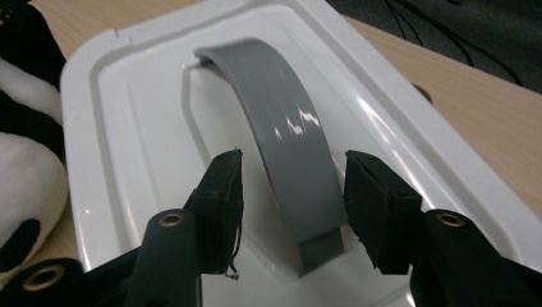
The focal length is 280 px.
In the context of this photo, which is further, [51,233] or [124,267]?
[51,233]

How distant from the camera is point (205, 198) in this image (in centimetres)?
7.3

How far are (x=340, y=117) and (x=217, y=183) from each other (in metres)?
0.16

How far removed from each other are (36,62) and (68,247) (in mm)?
166

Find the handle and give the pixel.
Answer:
[281,134]

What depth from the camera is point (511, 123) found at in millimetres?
281

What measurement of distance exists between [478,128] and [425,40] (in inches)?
45.55

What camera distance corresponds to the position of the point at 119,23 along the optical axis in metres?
0.39

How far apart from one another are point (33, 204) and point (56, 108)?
0.304 feet

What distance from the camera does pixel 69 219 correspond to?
259mm

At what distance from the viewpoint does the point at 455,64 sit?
32.3cm

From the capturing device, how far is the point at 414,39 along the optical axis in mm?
1233

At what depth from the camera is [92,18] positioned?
0.40 metres

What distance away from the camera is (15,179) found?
0.20m

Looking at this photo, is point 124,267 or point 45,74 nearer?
point 124,267

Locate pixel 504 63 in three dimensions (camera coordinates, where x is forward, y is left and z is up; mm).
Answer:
(1138, -965, 371)

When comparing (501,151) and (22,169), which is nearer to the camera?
(22,169)

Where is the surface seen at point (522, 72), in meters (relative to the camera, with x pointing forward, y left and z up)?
(1.111, -1.012, 0.326)
